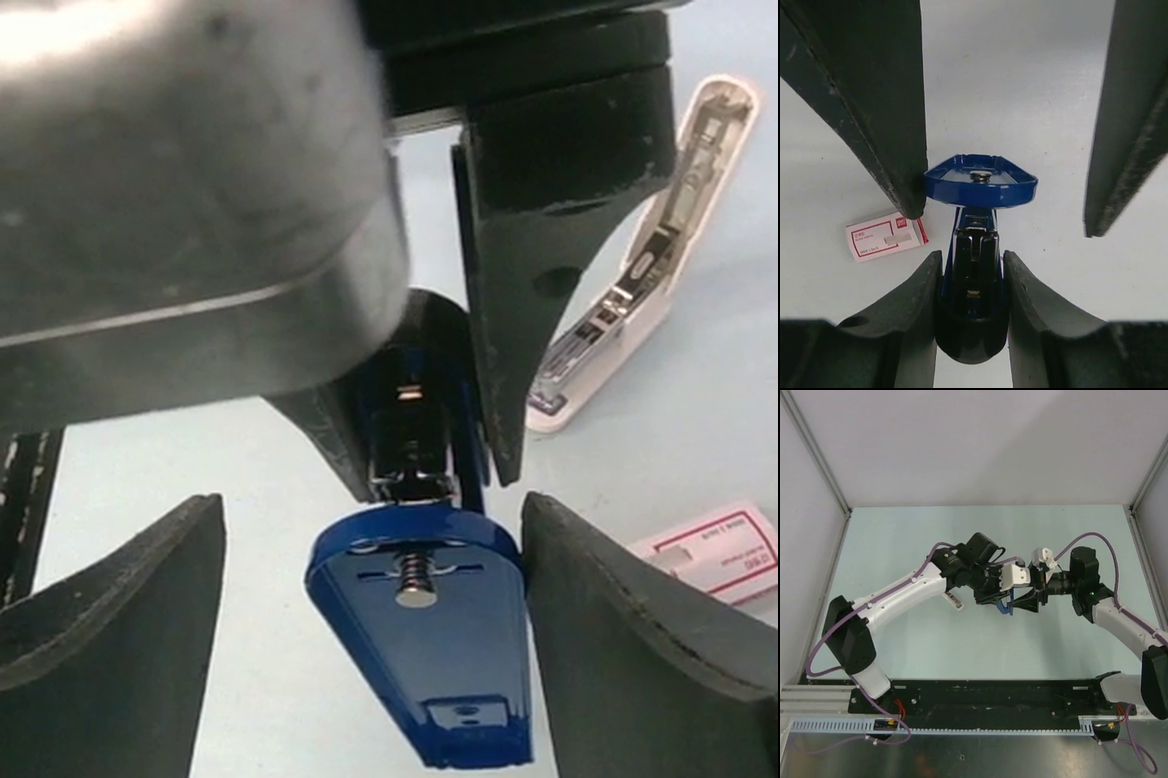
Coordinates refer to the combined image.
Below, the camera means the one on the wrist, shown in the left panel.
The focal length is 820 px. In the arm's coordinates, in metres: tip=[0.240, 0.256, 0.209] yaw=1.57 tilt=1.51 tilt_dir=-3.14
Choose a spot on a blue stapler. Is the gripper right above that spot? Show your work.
Blue stapler: at (427, 635)
Where the gripper would land: (406, 759)
Error right in the picture ≈ 0.009 m
Error up in the picture ≈ -0.013 m, ignoring height (the point only appears above the landing spot because of the viewpoint)
Picture right, in the arm's axes = (cos(yaw), sin(yaw)) = (cos(1.57), sin(1.57)) = (0.001, 1.000)
Picture up, in the arm's axes = (-sin(yaw), cos(yaw)) = (-1.000, 0.001)
Move = error right × picture right + error up × picture up = 0.009 × (0.001, 1.000) + (-0.013) × (-1.000, 0.001) = (0.013, 0.009) m
New position = tip + move = (0.240, 0.256) + (0.013, 0.009) = (0.253, 0.265) m
Distance to move = √(0.013² + 0.009²) = 0.016 m
Lined up (within 0.02 m)? 0.016 < 0.02, so yes
